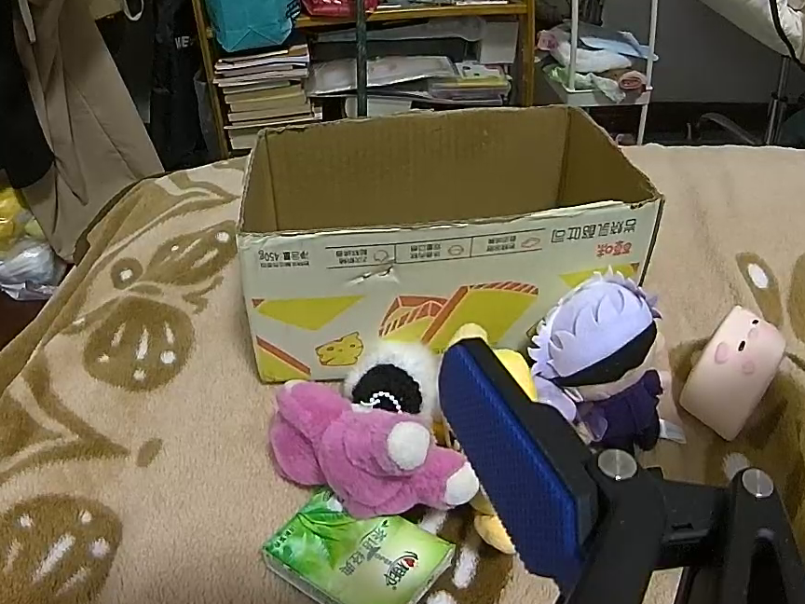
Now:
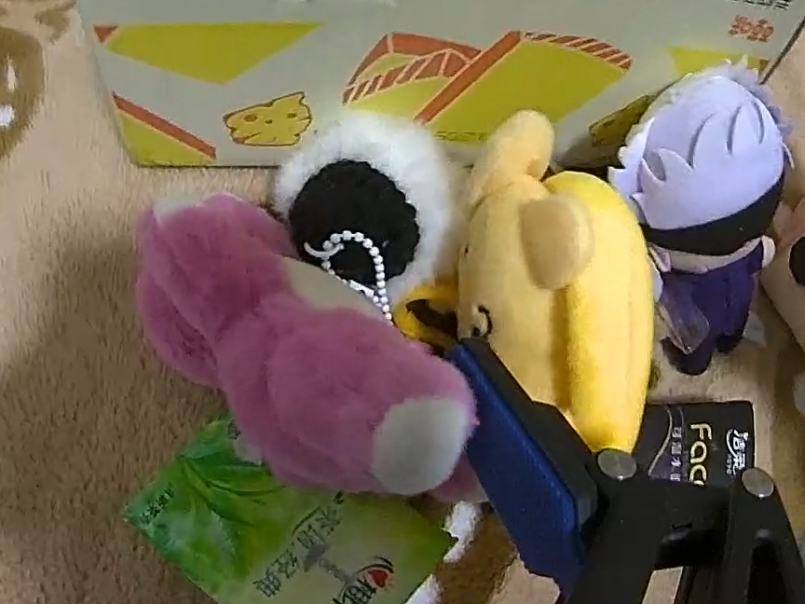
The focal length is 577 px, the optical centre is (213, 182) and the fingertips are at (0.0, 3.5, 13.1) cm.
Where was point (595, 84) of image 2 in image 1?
[520, 305]
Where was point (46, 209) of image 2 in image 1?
[203, 409]
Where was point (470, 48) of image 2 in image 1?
[442, 298]
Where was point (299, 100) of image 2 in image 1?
[355, 336]
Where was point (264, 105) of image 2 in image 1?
[337, 341]
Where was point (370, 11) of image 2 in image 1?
[387, 286]
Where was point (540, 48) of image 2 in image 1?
[479, 292]
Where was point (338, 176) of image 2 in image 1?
[377, 372]
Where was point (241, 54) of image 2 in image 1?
[325, 313]
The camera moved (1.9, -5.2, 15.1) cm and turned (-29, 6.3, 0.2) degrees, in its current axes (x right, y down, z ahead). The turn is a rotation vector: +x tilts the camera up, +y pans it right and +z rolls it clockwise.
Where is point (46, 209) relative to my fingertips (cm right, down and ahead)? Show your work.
Match in image 1: (203, 409)
Lens distortion: too large to triangulate
Estimated depth ≈ 22.0 cm
Right of the camera ≈ -6.6 cm
Down from the camera ≈ 1.1 cm
From the fingertips = (right, down, depth) − fingertips = (-6.6, 1.1, 22.0) − (0.0, 3.5, 13.1) = (-6.6, -2.4, 8.9) cm
Between the fingers? no
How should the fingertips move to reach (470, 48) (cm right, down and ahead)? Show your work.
Match in image 1: (442, 298)
Lens distortion: significant, but it mostly cancels in the depth
With the camera's turn undone = (442, 298) rotated by (29, -6.3, -0.2) degrees = (376, -1)
Disparity in x = 376 − 470 = -94 px
Pixels from centre = 376 − 213 = 163 px
Depth = (focal length × move right − pixels from centre × move ahead) ÷ disparity = (577 × 1.9 − 163 × 15.1) ÷ (-94) = (1096.3 − 2461.3) ÷ (-94) = -1365 ÷ (-94) = 14.5 cm
Right of the camera ≈ 7.1 cm
Down from the camera ≈ -3.7 cm
From the fingertips = (right, down, depth) − fingertips = (7.1, -3.7, 14.5) − (0.0, 3.5, 13.1) = (7.1, -7.2, 1.4) cm
Between the fingers? no
